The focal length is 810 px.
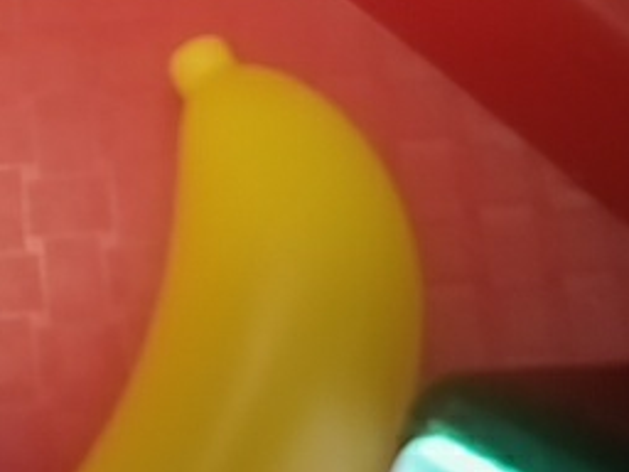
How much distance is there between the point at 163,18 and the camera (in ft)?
0.306

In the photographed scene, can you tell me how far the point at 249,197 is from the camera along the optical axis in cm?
7.3

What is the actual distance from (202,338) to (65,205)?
1.10 inches

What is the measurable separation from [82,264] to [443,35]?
4.8 centimetres

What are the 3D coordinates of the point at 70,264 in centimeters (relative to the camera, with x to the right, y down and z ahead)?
(-2.6, 0.3, 8.7)

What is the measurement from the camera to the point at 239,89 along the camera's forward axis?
0.078 m

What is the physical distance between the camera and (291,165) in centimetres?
7.3

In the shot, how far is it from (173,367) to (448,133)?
46mm

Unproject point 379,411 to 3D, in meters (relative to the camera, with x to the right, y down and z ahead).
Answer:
(0.005, 0.015, 0.072)

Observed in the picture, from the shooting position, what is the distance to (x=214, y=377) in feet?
0.223

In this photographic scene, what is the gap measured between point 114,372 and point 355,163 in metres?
0.034

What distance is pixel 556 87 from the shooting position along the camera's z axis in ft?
0.306

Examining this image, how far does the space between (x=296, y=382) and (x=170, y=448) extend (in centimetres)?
1.2

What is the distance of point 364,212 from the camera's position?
0.242 feet

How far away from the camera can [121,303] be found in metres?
0.087

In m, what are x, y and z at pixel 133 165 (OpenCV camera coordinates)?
(-0.020, -0.008, 0.090)

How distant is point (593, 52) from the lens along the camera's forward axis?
0.088m
